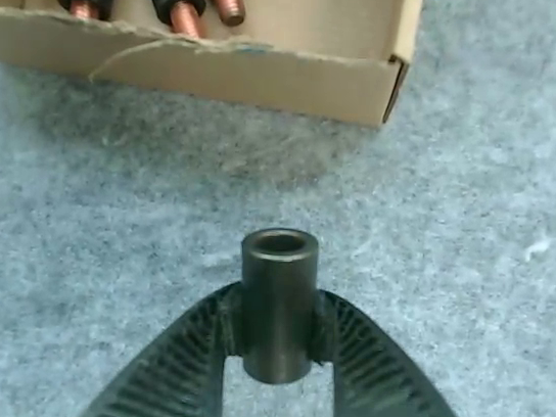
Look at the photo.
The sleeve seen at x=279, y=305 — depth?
4.3 inches

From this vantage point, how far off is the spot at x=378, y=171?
6.5 inches

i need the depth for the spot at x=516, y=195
6.3 inches

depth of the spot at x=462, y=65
6.6 inches

